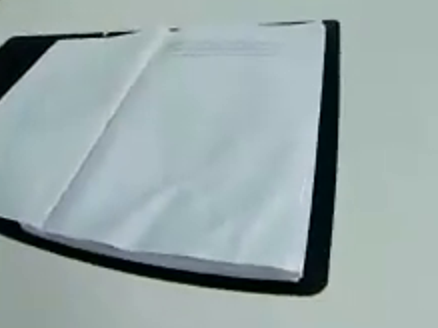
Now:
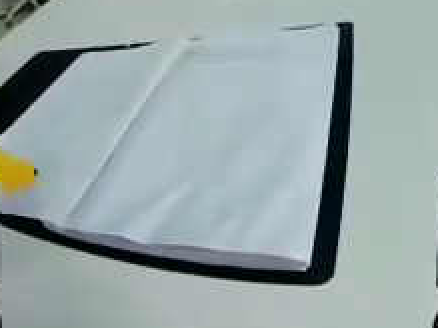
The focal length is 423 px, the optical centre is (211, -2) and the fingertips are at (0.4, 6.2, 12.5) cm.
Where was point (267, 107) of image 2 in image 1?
[254, 106]
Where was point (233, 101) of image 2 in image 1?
[217, 99]
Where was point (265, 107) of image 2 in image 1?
[252, 106]
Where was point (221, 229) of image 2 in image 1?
[210, 236]
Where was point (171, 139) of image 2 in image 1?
[153, 137]
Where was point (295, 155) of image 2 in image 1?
[284, 159]
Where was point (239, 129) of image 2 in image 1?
[225, 129]
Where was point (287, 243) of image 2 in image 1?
[278, 252]
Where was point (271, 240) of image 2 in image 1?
[262, 249]
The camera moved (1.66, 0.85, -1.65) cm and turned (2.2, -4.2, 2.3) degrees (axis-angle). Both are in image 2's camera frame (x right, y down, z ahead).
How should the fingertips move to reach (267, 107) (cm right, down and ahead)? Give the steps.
Same point in image 1: (254, 106)
Lens distortion: small
With the camera's turn undone = (254, 106) rotated by (-2.2, 4.2, -2.3) degrees = (291, 122)
Disparity in x = 291 − 267 = 24 px
Pixels from centre = 291 − 211 = 80 px
Depth = (focal length × move right − pixels from centre × move ahead) / disparity = (423 × 1.66 − 80 × (-1.65)) / 24 = (702.18 − (-132)) / 24 = 834.18 / 24 = 34.8 cm
Right of the camera ≈ 4.7 cm
Down from the camera ≈ 9.2 cm
Offset = (right, down, depth) − fingertips = (4.7, 9.2, 34.8) − (0.4, 6.2, 12.5) = (4.3, 3.0, 22.3) cm
Between the fingers? no
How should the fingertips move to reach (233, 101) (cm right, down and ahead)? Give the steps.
Same point in image 1: (217, 99)
Lens distortion: small
With the camera's turn undone = (217, 99) rotated by (-2.2, 4.2, -2.3) degrees = (253, 116)
Disparity in x = 253 − 233 = 20 px
Pixels from centre = 253 − 211 = 42 px
Depth = (focal length × move right − pixels from centre × move ahead) / disparity = (423 × 1.66 − 42 × (-1.65)) / 20 = (702.18 − (-69.3)) / 20 = 771.48 / 20 = 38.6 cm
Right of the camera ≈ 2.0 cm
Down from the camera ≈ 9.6 cm
Offset = (right, down, depth) − fingertips = (2.0, 9.6, 38.6) − (0.4, 6.2, 12.5) = (1.6, 3.4, 26.1) cm
Between the fingers? no
